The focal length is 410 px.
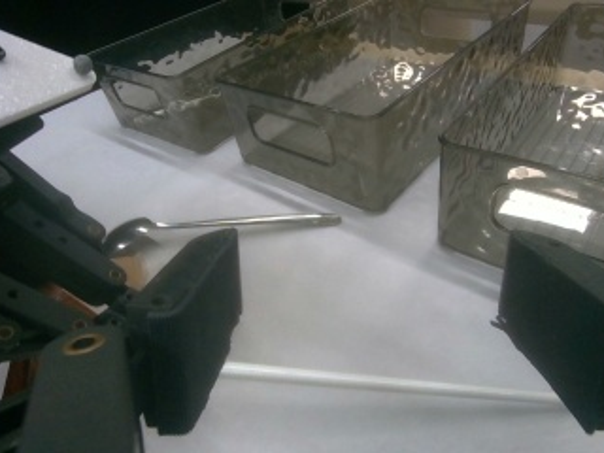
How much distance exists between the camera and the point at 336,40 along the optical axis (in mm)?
409

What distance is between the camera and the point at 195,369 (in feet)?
0.25

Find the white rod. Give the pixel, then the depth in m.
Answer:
(378,384), 0.198 m

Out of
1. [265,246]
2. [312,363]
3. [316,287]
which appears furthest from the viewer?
[265,246]

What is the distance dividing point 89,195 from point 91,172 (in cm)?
4.0

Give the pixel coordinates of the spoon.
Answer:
(261, 223)

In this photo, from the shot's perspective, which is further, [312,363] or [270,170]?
[270,170]

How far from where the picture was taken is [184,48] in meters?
0.50

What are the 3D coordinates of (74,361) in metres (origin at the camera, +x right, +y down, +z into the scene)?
(-0.034, 0.020, 0.064)

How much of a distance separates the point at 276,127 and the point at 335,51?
0.14 metres

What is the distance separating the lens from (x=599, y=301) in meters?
0.06

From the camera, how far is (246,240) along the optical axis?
0.967 ft

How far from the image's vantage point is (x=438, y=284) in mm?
236

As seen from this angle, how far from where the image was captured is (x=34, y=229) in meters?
0.17

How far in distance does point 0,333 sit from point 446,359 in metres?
0.18

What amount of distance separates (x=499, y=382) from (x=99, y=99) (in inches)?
21.47

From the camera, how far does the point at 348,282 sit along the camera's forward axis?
0.820 ft

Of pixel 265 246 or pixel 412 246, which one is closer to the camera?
pixel 412 246

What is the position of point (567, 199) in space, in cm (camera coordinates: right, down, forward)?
(12.2, -1.3, 18.0)
